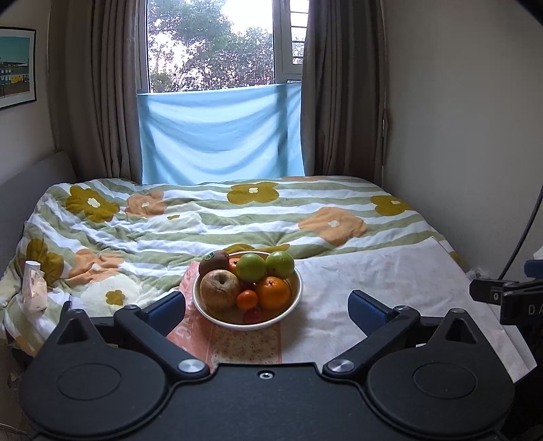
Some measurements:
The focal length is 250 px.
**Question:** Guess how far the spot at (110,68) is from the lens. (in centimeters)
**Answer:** Approx. 104.5 cm

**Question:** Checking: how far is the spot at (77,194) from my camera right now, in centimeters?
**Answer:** Approx. 100.4 cm

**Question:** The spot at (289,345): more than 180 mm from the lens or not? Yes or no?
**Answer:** Yes

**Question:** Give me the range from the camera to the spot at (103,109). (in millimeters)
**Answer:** Approx. 1169 mm

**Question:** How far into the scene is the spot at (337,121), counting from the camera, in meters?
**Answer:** Approx. 1.444 m

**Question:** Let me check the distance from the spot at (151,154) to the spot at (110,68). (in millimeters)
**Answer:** Approx. 686 mm

